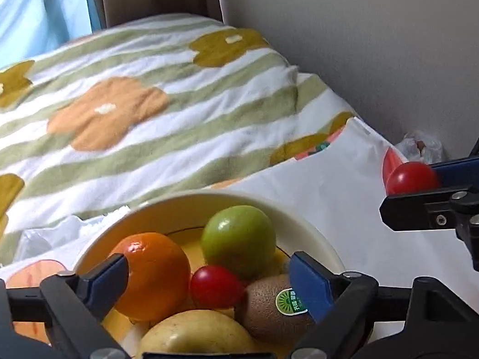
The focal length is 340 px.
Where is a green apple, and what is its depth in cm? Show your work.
Pixel: (238, 237)
Opposite edges: (206, 224), (274, 254)
Apparent size = √((274 − 206)² + (254 − 224)²) = 74 px
True size ≈ 5.2 cm
Depth = focal length × true size ÷ apparent size = 340 × 5.2 ÷ 74 = 23.9 cm
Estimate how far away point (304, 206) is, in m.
0.302
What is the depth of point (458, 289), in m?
0.209
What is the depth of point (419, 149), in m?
0.706
